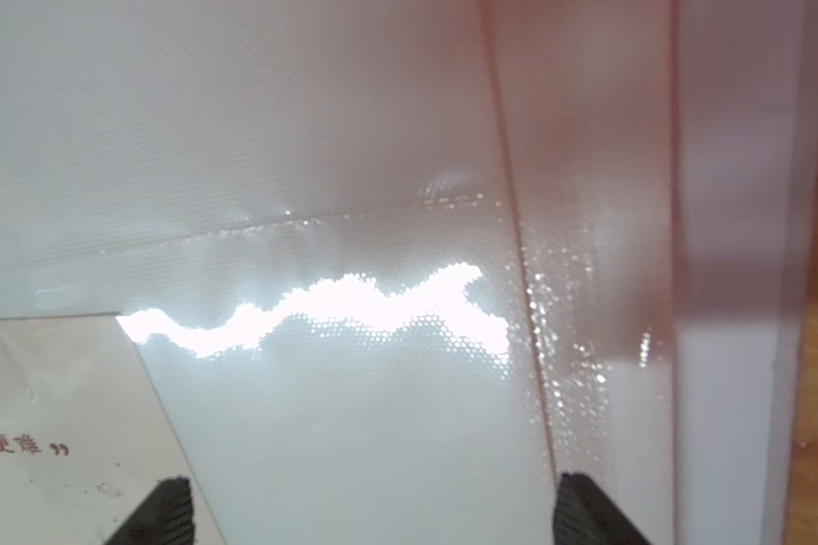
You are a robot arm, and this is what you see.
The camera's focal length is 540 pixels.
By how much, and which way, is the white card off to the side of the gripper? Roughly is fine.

Left: 12 cm

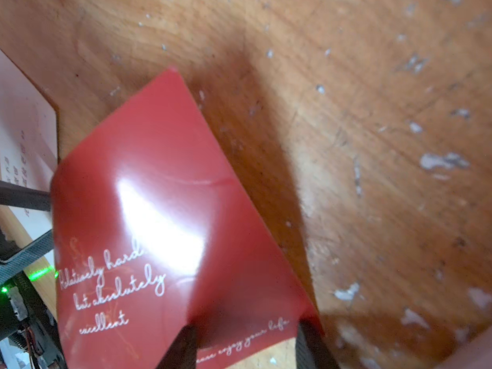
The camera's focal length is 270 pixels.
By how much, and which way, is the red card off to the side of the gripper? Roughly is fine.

Left: 3 cm

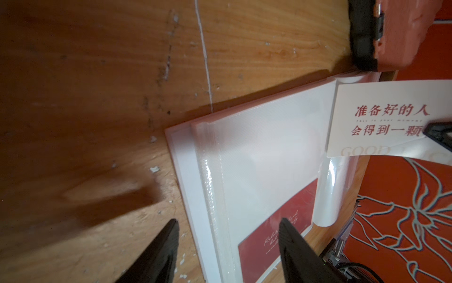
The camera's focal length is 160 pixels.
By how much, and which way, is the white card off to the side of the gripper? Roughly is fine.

Right: 18 cm

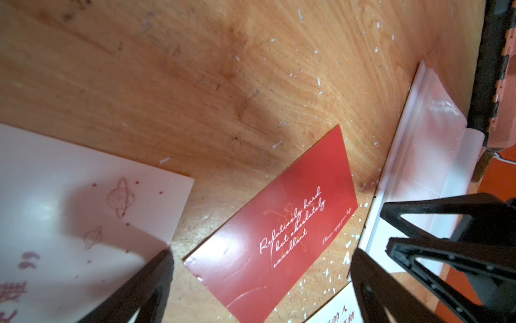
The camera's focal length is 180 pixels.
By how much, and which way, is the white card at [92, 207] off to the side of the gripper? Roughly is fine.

Left: 7 cm

